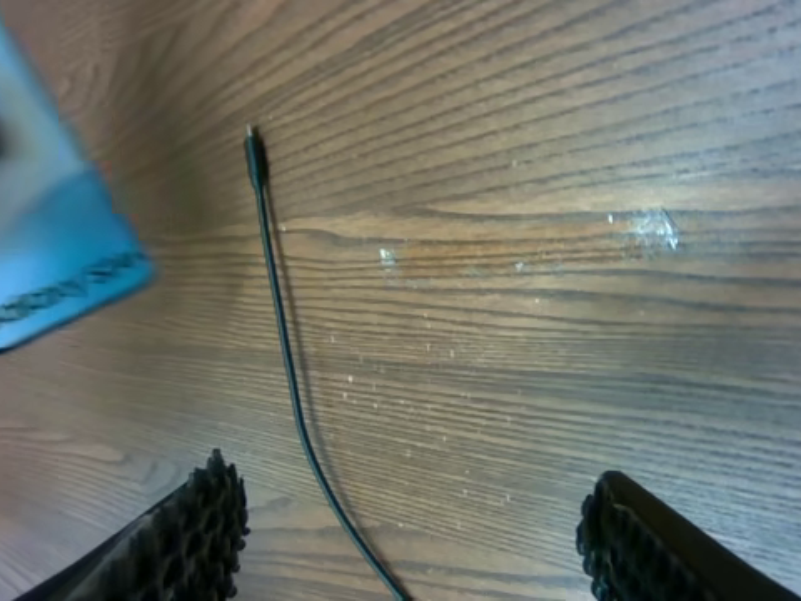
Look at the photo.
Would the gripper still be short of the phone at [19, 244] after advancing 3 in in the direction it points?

Yes

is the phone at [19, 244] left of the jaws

Yes

